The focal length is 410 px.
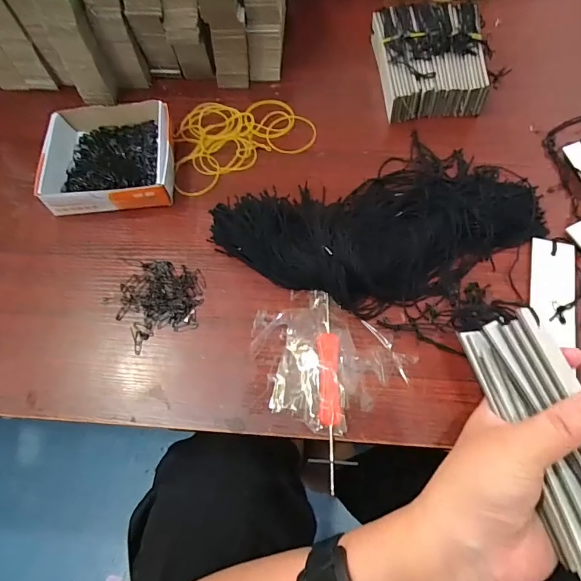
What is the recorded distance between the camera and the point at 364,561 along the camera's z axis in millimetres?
229

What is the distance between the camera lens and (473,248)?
32.9 centimetres

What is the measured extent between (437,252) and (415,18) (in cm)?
26.7

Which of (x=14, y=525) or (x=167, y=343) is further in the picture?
(x=14, y=525)

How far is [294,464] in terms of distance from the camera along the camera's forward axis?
378 mm

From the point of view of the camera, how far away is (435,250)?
321 mm

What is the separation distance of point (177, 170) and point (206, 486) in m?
0.278

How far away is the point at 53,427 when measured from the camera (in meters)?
0.965

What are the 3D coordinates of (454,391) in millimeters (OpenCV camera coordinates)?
(116, 71, 291)

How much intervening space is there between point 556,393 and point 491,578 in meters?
0.098

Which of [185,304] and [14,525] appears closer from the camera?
[185,304]

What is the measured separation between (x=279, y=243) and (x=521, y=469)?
207 millimetres

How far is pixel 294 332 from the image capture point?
0.315m

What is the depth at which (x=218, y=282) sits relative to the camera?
0.340 metres

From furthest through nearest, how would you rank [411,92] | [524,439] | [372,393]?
[411,92], [372,393], [524,439]

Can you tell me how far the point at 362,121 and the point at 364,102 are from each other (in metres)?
0.028

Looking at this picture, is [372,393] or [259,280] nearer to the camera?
[372,393]

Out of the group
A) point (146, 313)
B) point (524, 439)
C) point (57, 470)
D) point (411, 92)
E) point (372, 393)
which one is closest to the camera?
point (524, 439)

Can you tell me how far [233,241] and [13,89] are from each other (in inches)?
13.16

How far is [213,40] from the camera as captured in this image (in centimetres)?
38.9

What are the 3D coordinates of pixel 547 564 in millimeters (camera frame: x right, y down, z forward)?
(131, 140, 212)

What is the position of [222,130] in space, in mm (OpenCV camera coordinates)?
(-68, -159, 407)

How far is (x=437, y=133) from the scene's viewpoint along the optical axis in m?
0.393
